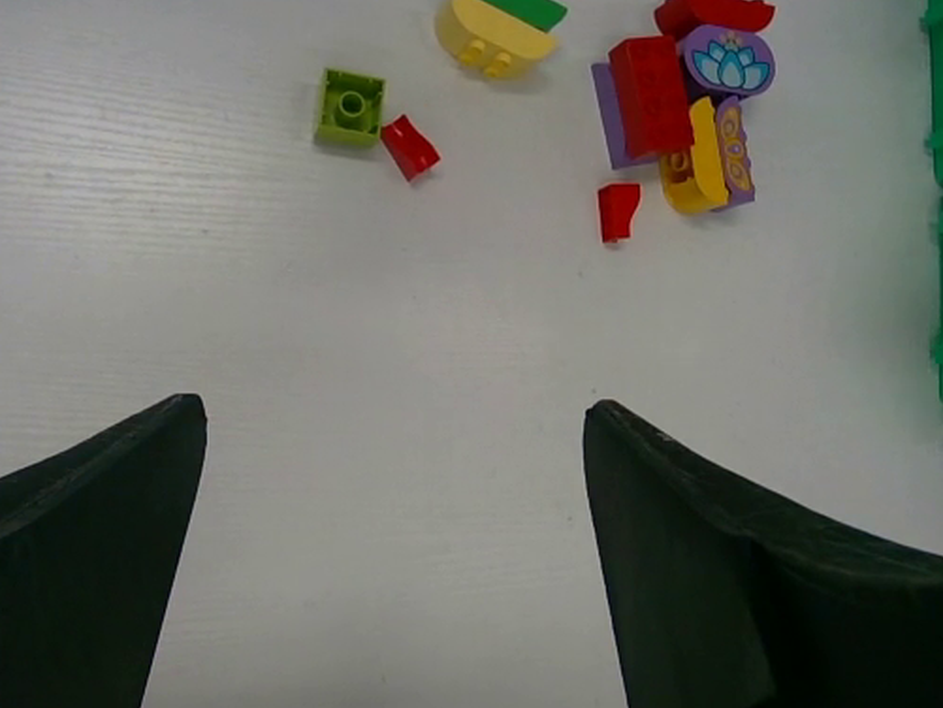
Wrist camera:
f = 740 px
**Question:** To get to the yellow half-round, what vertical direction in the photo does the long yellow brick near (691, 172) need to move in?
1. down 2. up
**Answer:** 2

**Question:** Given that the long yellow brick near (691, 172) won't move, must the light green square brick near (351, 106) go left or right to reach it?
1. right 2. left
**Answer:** 1

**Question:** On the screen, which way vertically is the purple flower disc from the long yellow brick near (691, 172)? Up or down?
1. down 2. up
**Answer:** 2

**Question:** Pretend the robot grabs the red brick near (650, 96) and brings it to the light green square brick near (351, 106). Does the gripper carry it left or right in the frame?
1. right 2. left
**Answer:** 2

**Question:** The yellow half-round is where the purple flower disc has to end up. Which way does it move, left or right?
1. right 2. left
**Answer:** 2

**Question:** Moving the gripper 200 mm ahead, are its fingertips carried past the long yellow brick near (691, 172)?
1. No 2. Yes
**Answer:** 1

